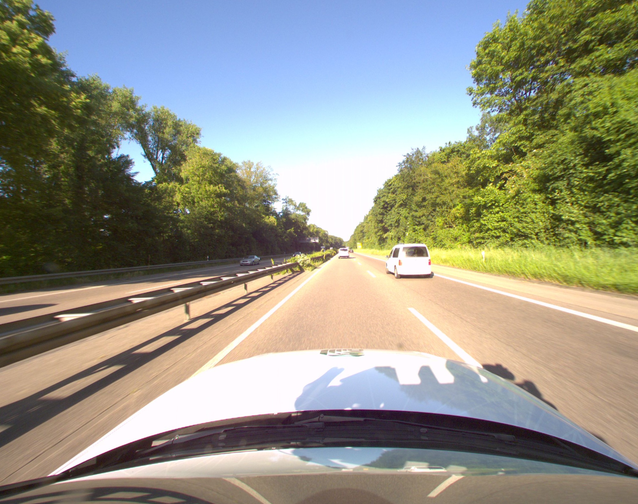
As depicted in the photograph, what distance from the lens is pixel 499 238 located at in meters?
20.5

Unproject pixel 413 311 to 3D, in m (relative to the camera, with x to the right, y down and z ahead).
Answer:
(2.30, 1.41, 6.27)

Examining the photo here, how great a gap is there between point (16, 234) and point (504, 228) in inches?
1233

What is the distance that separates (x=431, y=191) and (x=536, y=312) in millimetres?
34993

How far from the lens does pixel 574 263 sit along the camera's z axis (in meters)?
10.2

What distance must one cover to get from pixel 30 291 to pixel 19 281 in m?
1.04

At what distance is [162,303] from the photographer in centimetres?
557

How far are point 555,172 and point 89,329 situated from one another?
20147 millimetres

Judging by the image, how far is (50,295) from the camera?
13.2 metres

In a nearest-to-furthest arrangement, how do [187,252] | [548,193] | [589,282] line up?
1. [589,282]
2. [548,193]
3. [187,252]

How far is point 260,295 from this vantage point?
974 centimetres

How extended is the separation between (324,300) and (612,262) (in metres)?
11.0

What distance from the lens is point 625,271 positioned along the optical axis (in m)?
8.12

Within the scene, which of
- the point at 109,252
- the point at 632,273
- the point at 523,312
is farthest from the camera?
the point at 109,252

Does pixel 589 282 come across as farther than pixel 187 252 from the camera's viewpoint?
No

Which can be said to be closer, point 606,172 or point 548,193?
point 606,172

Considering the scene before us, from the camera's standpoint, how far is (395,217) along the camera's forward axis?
174 ft

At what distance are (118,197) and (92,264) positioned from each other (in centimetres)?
525

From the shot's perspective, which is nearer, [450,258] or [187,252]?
[450,258]

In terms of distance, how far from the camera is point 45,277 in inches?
636

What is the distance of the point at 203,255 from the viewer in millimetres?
36711

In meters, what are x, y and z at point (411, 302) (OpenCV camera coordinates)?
(2.60, 1.40, 7.24)

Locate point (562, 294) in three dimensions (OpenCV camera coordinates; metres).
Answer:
(7.60, 1.31, 7.70)
